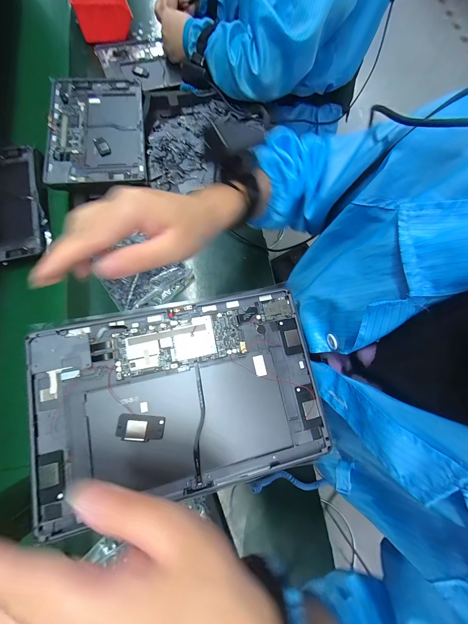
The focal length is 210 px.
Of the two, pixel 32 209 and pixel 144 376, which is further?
pixel 32 209

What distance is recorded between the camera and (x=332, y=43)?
0.499 m

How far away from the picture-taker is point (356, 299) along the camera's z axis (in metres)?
0.222

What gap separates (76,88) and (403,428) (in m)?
0.737

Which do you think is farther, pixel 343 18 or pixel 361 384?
pixel 343 18

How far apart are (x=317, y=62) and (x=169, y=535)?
899mm

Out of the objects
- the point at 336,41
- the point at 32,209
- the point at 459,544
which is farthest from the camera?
the point at 336,41

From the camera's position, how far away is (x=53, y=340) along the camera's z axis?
19.4 cm

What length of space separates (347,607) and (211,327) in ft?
0.928

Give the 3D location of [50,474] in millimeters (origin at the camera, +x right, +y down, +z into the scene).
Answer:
(-151, 134, 175)

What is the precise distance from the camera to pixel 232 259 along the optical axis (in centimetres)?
43.5

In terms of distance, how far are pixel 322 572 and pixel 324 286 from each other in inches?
16.93

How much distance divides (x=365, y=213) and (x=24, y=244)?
1.824ft

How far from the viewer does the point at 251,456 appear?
19.9 cm

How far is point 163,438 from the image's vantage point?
193 millimetres

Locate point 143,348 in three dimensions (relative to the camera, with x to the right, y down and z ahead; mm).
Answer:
(-86, 35, 204)

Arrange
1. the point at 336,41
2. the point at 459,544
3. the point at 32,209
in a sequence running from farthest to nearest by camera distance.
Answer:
the point at 336,41 > the point at 32,209 > the point at 459,544

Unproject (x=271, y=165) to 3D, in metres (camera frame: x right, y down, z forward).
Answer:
(0.045, -0.172, 0.252)

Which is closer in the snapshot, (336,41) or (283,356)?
(283,356)

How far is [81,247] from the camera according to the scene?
0.466 ft

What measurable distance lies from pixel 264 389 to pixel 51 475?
0.194 meters

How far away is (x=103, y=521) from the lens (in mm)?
115

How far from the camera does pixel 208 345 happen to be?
21.3 cm
